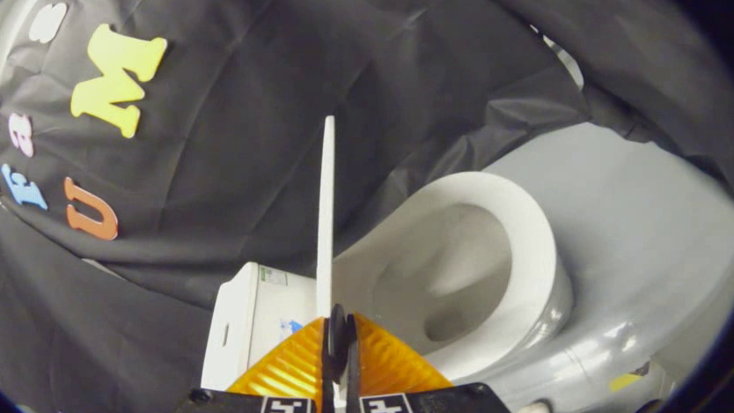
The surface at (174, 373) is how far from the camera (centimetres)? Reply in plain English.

From where the picture was taken, the surface at (174, 373) is about 94.7 cm away.

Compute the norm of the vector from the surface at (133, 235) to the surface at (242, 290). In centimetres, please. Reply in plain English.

Taking depth into account, the surface at (133, 235) and the surface at (242, 290) are 95.5 cm apart.

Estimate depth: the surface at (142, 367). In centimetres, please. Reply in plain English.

From the lens, the surface at (142, 367) is about 85.5 cm away.

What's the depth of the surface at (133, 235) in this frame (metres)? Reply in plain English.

The depth of the surface at (133, 235) is 0.990 m.

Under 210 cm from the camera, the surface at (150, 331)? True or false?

true

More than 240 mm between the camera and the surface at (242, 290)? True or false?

true

